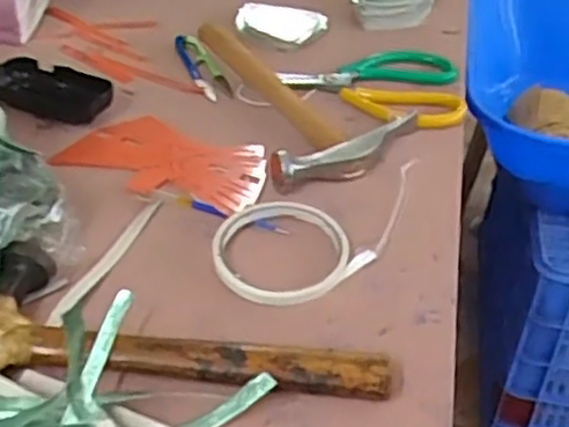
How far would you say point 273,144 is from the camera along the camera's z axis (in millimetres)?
603

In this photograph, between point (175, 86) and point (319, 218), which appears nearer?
point (319, 218)

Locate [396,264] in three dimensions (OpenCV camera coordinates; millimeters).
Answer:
(74, 34, 506)

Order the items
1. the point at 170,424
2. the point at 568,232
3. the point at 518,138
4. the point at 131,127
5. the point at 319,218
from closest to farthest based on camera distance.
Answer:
1. the point at 170,424
2. the point at 319,218
3. the point at 131,127
4. the point at 518,138
5. the point at 568,232

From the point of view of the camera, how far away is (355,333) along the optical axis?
1.525ft

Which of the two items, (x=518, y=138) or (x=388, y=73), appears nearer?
(x=388, y=73)

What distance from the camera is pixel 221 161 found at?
59.5cm

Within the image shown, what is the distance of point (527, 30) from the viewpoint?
1330 millimetres

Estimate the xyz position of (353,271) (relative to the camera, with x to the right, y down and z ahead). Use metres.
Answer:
(0.044, 0.037, 0.494)

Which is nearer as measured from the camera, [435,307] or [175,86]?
[435,307]

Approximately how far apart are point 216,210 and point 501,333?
2.810 ft

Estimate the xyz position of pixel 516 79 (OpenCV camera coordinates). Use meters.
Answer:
(0.393, -0.227, 1.305)

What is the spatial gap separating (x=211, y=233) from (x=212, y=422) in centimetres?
15.6

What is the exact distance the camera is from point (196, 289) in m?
0.486

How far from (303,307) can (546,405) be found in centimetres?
82.5

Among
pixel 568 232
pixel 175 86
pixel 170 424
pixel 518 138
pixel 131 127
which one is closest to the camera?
pixel 170 424

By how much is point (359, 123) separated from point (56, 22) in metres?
0.341

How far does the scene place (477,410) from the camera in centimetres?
128.5

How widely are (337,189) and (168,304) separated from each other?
16.3 centimetres

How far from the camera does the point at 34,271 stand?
0.457 m

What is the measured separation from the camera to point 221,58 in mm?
696

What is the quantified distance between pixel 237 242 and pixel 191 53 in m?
0.272

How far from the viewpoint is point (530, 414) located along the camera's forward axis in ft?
3.926
